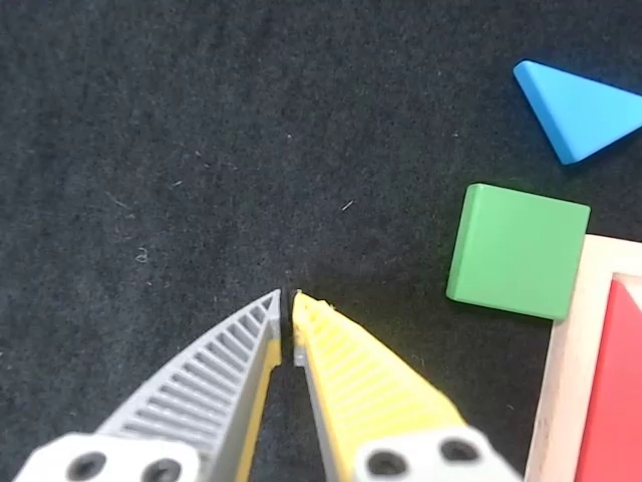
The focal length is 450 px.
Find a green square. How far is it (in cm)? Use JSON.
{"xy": [520, 240], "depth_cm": 13.5}
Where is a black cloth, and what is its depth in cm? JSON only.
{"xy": [191, 145], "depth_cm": 14.2}
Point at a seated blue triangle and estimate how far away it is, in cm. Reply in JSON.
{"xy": [585, 114], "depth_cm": 13.8}
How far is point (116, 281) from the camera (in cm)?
14.1
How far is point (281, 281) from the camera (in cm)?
14.3
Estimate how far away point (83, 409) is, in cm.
14.1
